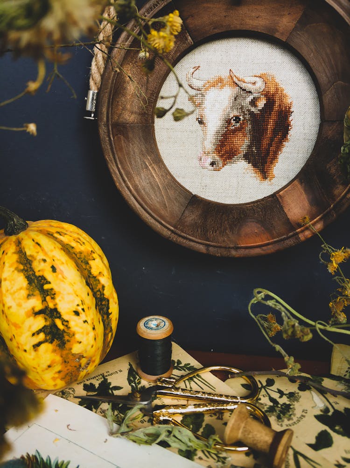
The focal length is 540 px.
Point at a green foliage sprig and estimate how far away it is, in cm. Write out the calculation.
Pixel: (161, 435)
Opposite edges: (107, 420), (222, 454)
Apparent size = sqrt((222 - 107)^2 + (454 - 420)^2) = 120 px
Actual size: about 6.7 cm
Distance = focal length * actual size / apparent size = 540 * 6.7 / 120 = 30.1 cm
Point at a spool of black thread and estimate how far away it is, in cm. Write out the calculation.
Pixel: (154, 347)
Opposite edges: (153, 381), (155, 315)
Apparent size = sqrt((155 - 153)^2 + (381 - 315)^2) = 66 px
Actual size: about 4.2 cm
Distance = focal length * actual size / apparent size = 540 * 4.2 / 66 = 34.4 cm
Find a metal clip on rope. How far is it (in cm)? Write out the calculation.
Pixel: (91, 104)
Opposite edges: (91, 119), (92, 91)
Apparent size = sqrt((92 - 91)^2 + (119 - 91)^2) = 28 px
Actual size: about 1.9 cm
Distance = focal length * actual size / apparent size = 540 * 1.9 / 28 = 36.6 cm
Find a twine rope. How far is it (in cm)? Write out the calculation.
Pixel: (101, 48)
Opposite edges: (93, 90), (111, 5)
Apparent size = sqrt((111 - 93)^2 + (90 - 5)^2) = 87 px
Actual size: about 5.5 cm
Distance = focal length * actual size / apparent size = 540 * 5.5 / 87 = 34.1 cm
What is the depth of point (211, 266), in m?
0.391
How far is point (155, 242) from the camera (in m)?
0.391
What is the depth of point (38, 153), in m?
0.382
